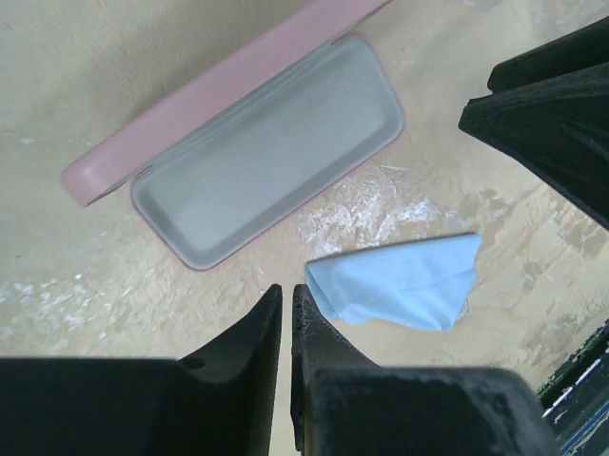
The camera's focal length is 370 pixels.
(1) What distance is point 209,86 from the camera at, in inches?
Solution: About 5.2 in
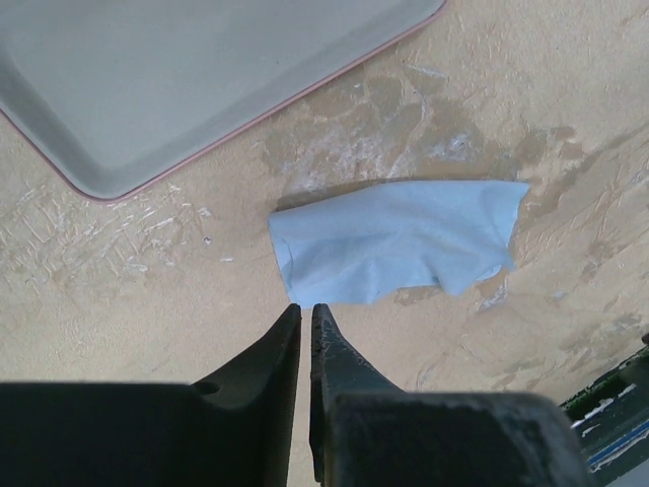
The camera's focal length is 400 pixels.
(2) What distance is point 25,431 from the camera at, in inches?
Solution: About 1.2 in
